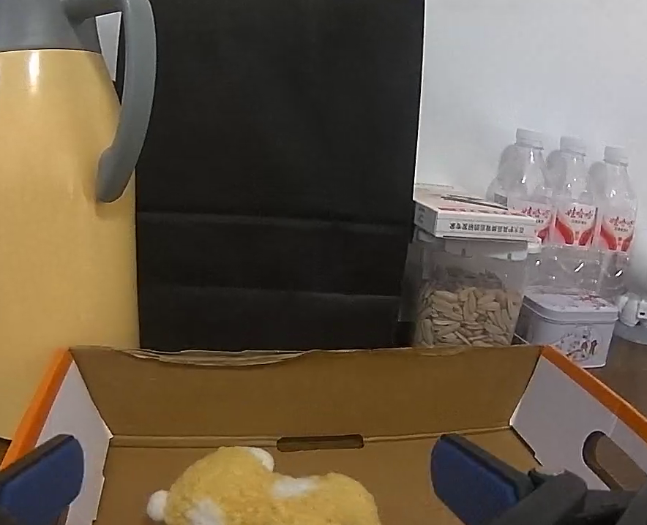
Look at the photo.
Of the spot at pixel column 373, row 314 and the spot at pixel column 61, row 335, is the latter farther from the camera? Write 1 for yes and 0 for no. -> 0
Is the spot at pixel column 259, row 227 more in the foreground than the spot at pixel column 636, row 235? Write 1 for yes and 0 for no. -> 1
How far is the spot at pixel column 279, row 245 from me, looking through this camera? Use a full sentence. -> The depth at the spot at pixel column 279, row 245 is 17.9 inches.
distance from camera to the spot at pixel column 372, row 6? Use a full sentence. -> From the viewpoint of this photo, the spot at pixel column 372, row 6 is 16.3 inches away.
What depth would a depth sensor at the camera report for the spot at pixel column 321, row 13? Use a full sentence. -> The z-distance from the camera to the spot at pixel column 321, row 13 is 16.4 inches.
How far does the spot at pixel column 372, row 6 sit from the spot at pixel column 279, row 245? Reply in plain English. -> Straight-line distance, the spot at pixel column 279, row 245 to the spot at pixel column 372, row 6: 8.5 inches.
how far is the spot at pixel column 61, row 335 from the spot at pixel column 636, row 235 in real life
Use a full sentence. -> The distance separating the spot at pixel column 636, row 235 and the spot at pixel column 61, row 335 is roughly 25.1 inches.
